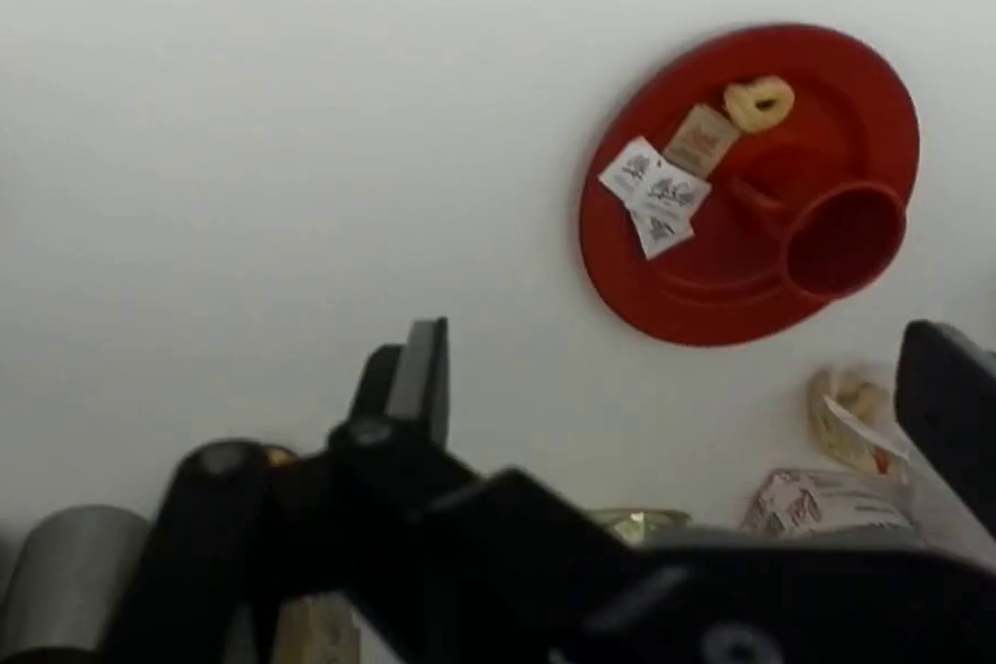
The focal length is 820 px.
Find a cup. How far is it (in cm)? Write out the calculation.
Location: (844, 243)
Endpoints: (789, 156), (869, 282)
Apparent size = sqrt((869 - 789)**2 + (282 - 156)**2) = 149 px
Physical size ~ 10.7 cm
Distance from the camera = focal length * physical size / apparent size = 820 * 10.7 / 149 = 58.9 cm
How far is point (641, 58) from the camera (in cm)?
54.6
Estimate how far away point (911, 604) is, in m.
0.089
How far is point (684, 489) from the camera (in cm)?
76.4
